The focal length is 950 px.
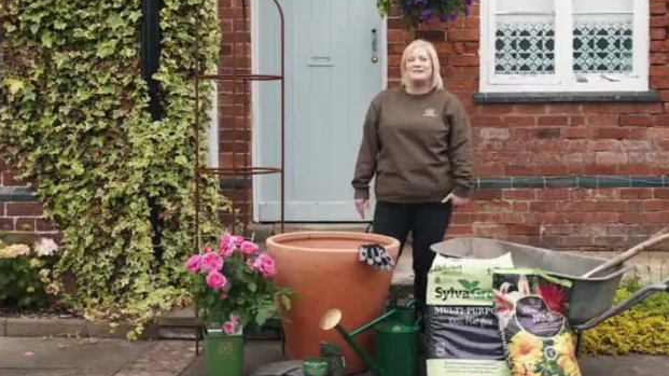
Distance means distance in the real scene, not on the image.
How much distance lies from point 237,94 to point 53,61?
182 centimetres

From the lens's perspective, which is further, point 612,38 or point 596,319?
point 612,38

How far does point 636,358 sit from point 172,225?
3037 mm

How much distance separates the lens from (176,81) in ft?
20.7

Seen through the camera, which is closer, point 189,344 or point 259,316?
point 259,316

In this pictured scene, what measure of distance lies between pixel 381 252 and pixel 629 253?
1297 millimetres

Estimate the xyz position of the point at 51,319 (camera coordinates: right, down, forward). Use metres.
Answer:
(-1.80, 0.84, 6.27)

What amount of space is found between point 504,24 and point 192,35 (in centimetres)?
269

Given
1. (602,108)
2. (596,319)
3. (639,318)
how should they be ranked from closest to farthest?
(596,319), (639,318), (602,108)

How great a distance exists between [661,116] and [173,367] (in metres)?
4.38

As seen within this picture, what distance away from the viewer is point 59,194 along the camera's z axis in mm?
6480

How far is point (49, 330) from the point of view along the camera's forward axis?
6195 millimetres

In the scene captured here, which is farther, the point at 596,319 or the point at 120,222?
the point at 120,222

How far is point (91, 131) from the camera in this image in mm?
6353

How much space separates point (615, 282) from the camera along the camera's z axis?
4.74 meters

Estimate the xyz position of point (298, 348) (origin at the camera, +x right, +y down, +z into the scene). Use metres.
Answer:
(-0.19, 0.89, 5.33)

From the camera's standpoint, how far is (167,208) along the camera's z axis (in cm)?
628

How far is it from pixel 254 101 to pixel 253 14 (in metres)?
0.72

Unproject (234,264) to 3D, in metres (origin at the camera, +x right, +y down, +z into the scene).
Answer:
(-0.53, 0.40, 5.13)

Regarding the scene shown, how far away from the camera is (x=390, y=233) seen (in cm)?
558

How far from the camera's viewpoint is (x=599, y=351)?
5.51m

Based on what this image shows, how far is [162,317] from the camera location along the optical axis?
613 centimetres

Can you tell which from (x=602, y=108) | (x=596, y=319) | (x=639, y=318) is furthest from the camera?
(x=602, y=108)
